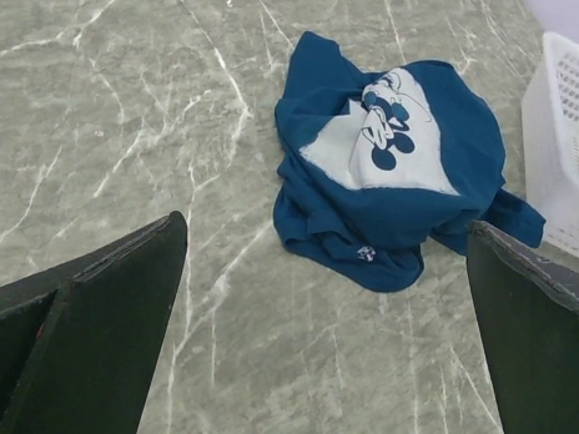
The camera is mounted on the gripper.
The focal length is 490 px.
From the tips of the fingers, how far forward along the approach axis is the blue cloth seen at (391, 165)? Use a full sentence.

The gripper's remaining advance to be level with the blue cloth seen at (391, 165) is 0.214 m.

If the gripper were to line up with the blue cloth seen at (391, 165), would it shift left or right? Use a full sentence.

To bring the tool in line with the blue cloth seen at (391, 165), nudge it right.

